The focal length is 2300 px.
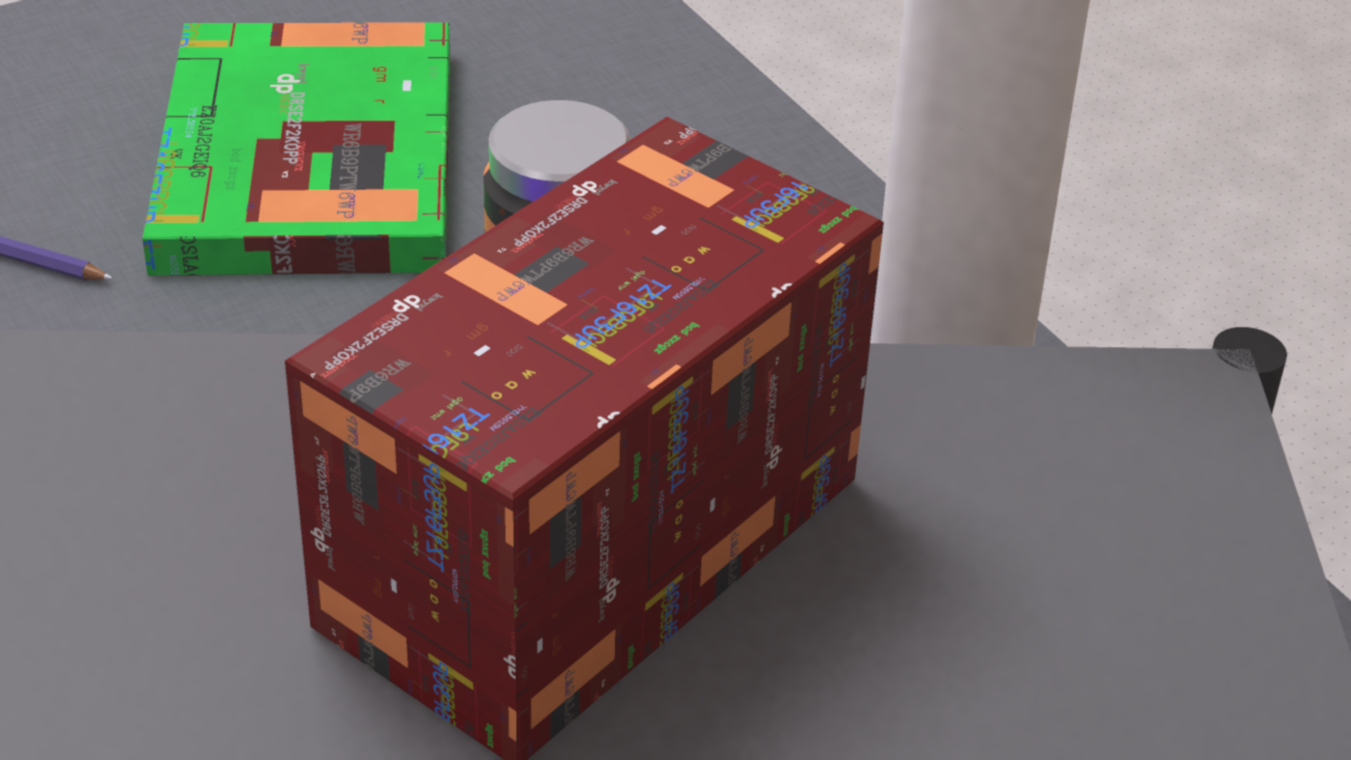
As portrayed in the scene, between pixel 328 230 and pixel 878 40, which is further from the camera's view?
pixel 878 40

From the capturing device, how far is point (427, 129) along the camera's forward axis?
1.118m

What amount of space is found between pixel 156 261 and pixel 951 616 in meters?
0.618

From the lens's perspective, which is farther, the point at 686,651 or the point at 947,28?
the point at 947,28

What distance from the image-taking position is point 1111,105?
96.13 inches

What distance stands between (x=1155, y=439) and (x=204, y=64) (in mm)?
706

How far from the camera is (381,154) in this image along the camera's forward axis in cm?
110.0

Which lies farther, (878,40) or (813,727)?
(878,40)

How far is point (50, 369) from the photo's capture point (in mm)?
578

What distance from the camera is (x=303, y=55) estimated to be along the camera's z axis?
116.6cm

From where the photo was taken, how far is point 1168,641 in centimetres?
51.8

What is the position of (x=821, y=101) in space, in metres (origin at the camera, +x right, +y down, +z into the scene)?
(0.154, -0.293, 2.428)

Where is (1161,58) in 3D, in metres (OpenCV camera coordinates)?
(0.531, -0.352, 2.518)

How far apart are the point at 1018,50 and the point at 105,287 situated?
554 millimetres

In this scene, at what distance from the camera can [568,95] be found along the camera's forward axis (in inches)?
46.70

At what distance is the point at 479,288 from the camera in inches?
18.96

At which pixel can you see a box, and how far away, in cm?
[581,429], 44.8 cm

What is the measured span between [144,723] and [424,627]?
65mm
